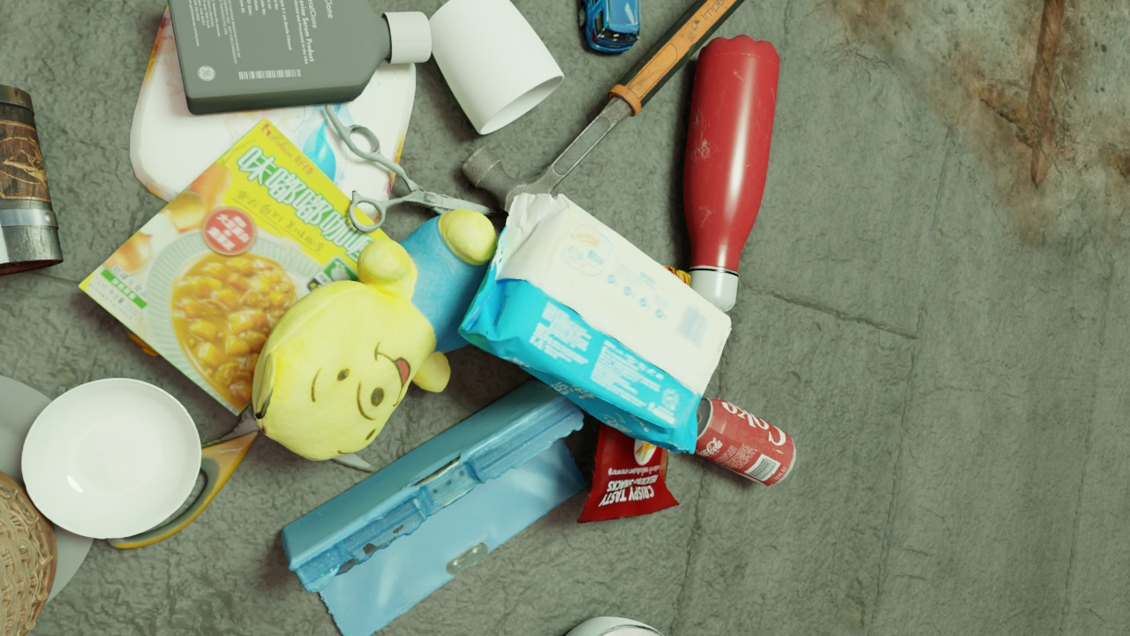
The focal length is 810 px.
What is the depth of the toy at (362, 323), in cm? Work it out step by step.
Edge pixels: (257, 426), (496, 233)
Actual size across the view ≈ 21.6 cm
Size in the image = √((496 - 257)² + (426 - 233)²) = 307 px
Depth = focal length × actual size / size in the image = 810 × 21.6 / 307 = 57.0 cm
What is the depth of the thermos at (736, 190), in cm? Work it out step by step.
Edge pixels: (742, 34), (708, 301)
Actual size across the view ≈ 23.6 cm
Size in the image = √((742 - 708)² + (301 - 34)²) = 269 px
Depth = focal length × actual size / size in the image = 810 × 23.6 / 269 = 71.1 cm
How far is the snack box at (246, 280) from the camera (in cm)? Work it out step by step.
Edge pixels: (325, 174), (151, 355)
Actual size across the view ≈ 17.7 cm
Size in the image = √((325 - 151)² + (355 - 174)²) = 251 px
Depth = focal length × actual size / size in the image = 810 × 17.7 / 251 = 57.1 cm
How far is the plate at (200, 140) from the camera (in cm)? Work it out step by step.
Edge pixels: (135, 104), (414, 104)
Actual size across the view ≈ 20.8 cm
Size in the image = 414 - 135 = 279 px
Depth = focal length × actual size / size in the image = 810 × 20.8 / 279 = 60.4 cm
